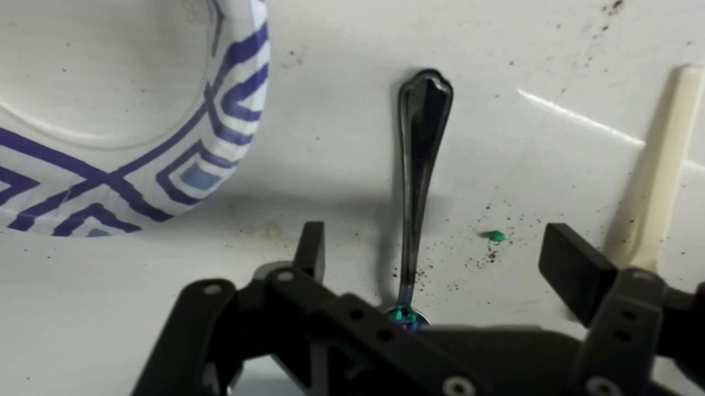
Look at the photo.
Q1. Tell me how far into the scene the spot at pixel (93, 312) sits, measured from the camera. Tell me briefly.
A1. 225 millimetres, roughly.

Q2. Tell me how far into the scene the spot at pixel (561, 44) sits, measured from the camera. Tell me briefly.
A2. 155 millimetres, roughly.

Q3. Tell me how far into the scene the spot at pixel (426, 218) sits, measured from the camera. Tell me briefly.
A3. 196 millimetres, roughly.

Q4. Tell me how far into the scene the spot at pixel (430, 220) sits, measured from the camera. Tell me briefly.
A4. 196 millimetres, roughly.

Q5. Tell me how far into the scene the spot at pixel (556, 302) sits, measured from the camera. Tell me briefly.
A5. 228 millimetres, roughly.

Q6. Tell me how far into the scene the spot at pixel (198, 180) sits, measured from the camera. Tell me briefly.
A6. 139 millimetres, roughly.

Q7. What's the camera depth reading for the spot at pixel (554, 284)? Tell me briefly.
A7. Around 150 millimetres.

